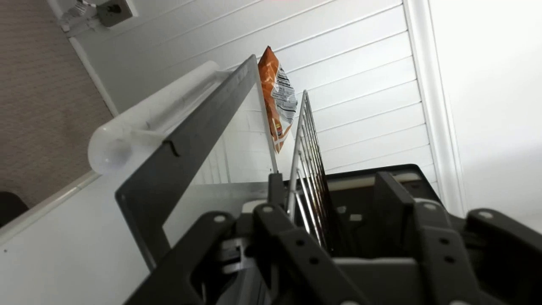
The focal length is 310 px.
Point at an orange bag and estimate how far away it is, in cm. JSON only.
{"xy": [275, 97], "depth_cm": 49.5}
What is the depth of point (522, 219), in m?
1.158
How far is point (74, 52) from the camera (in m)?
1.142
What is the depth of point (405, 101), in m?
1.089
